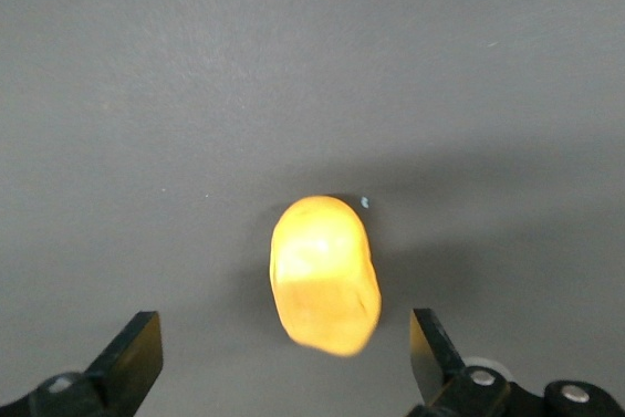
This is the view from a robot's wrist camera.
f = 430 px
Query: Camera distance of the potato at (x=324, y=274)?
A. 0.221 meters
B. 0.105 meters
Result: A
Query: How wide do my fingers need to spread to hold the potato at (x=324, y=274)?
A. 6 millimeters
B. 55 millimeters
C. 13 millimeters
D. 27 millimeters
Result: B
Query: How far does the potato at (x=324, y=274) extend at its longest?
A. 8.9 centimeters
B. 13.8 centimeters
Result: A
